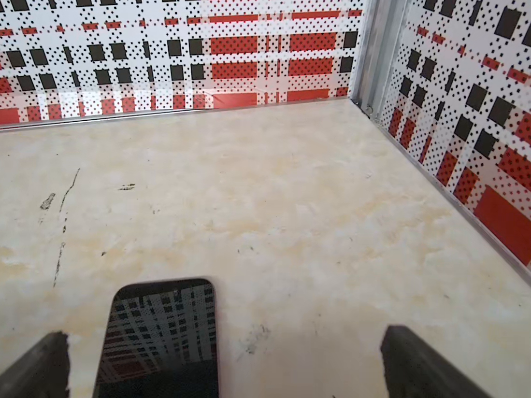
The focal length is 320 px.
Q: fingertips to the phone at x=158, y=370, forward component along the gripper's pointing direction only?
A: approximately 6 centimeters
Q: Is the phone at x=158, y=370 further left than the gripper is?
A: yes
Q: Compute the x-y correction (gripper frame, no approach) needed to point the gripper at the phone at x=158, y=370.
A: left 4 centimeters, down 10 centimeters
